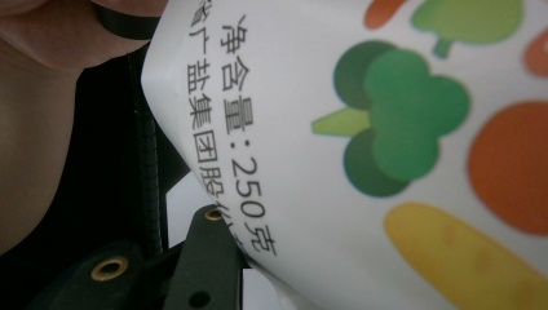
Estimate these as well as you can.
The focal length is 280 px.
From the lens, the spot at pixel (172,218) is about 0.384 m away.
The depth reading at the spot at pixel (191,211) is 0.367 m.
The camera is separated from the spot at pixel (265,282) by 0.221 m.
